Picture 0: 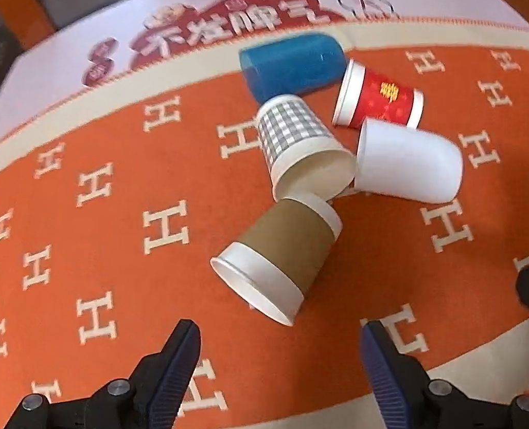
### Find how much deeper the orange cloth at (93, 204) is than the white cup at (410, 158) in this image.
13.6 cm

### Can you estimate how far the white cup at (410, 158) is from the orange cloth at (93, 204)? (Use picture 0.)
43.5 cm

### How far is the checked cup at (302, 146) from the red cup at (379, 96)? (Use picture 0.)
11.7 cm

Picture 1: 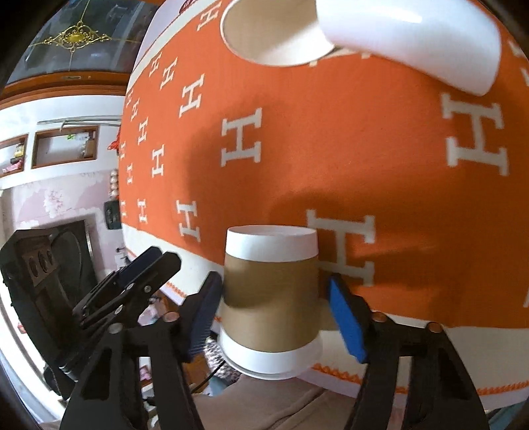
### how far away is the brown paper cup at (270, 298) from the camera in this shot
10.8 cm

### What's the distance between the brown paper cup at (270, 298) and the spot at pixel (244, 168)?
15.4 cm

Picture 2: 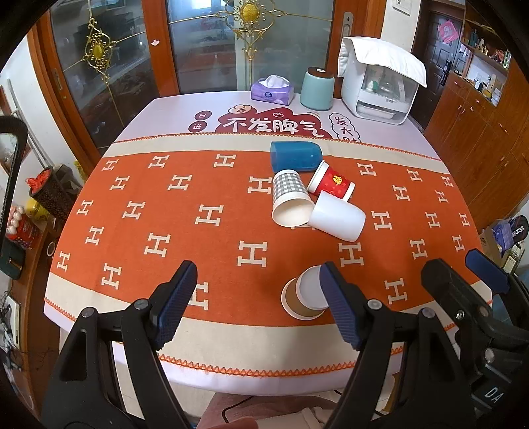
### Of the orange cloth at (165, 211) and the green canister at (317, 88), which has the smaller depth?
the orange cloth

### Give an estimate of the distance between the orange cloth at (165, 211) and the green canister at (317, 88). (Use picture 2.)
74.4 cm

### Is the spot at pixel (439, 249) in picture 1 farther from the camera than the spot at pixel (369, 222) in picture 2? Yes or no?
no

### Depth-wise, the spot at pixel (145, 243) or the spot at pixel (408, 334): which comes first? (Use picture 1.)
the spot at pixel (408, 334)

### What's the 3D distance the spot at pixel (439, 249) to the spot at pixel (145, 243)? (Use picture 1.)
56.3 cm

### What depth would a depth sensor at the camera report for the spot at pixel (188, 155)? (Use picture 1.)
29.2 cm

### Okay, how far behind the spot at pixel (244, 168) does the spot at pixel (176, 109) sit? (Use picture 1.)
8.4 cm

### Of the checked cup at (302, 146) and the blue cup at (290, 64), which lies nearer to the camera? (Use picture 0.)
the checked cup

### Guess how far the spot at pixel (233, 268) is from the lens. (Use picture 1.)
11.8 cm

